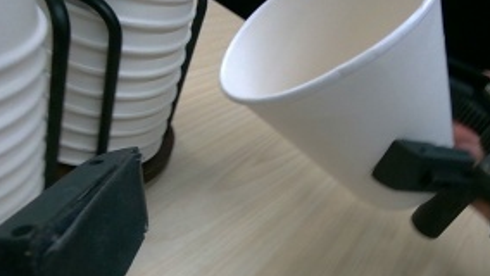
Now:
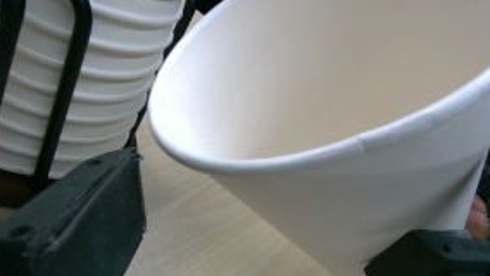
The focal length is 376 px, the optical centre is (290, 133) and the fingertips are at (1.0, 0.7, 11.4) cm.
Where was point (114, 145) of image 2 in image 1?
[155, 135]
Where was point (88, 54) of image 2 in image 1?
[123, 60]
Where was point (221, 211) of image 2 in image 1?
[256, 182]
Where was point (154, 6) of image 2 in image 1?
[171, 11]
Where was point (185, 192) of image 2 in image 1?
[223, 168]
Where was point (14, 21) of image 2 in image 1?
[64, 44]
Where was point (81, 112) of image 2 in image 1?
[125, 110]
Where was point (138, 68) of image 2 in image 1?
[166, 65]
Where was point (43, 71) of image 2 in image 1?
[91, 79]
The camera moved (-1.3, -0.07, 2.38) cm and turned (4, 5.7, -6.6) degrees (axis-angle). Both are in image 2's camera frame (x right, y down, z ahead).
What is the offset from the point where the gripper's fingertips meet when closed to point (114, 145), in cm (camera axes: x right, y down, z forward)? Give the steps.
In image 1: (155, 135)
Lens distortion: small
Corrected for the turn = (155, 135) rotated by (-4, -5.7, 6.6) degrees = (110, 143)
Parallax in x = 110 - 114 = -4 px, too small to triangulate
Depth by eye ≈ 21.1 cm
Right of the camera = (x - centre x) * depth / focal length = (114 - 290) * 21.1 / 376 = -9.9 cm
Down from the camera = (y - centre y) * depth / focal length = (145 - 133) * 21.1 / 376 = 0.7 cm
From the fingertips = (right, down, depth) - fingertips = (-9.9, 0.7, 21.1) - (1.0, 0.7, 11.4) = (-10.9, 0.0, 9.7) cm
Would the fingertips close on that exact spot? no
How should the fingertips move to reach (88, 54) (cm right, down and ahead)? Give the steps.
In image 1: (123, 60)
Lens distortion: small
Corrected for the turn = (123, 60) rotated by (-4, -5.7, 6.6) degrees = (87, 62)
Parallax in y = 62 - 54 = 8 px, too small to triangulate
Depth by eye ≈ 15.9 cm
Right of the camera = (x - centre x) * depth / focal length = (88 - 290) * 15.9 / 376 = -8.5 cm
Down from the camera = (y - centre y) * depth / focal length = (54 - 133) * 15.9 / 376 = -3.3 cm
From the fingertips = (right, down, depth) - fingertips = (-8.5, -3.3, 15.9) - (1.0, 0.7, 11.4) = (-9.5, -4.0, 4.5) cm
Would the fingertips close on that exact spot? no
